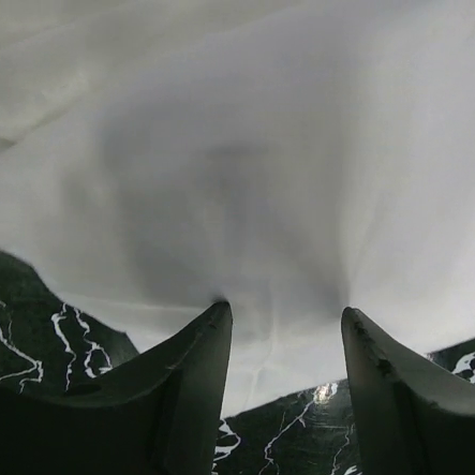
axial distance tip to the white cloth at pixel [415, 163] (cm) = 2.1
the white cloth left-right relation to gripper = right
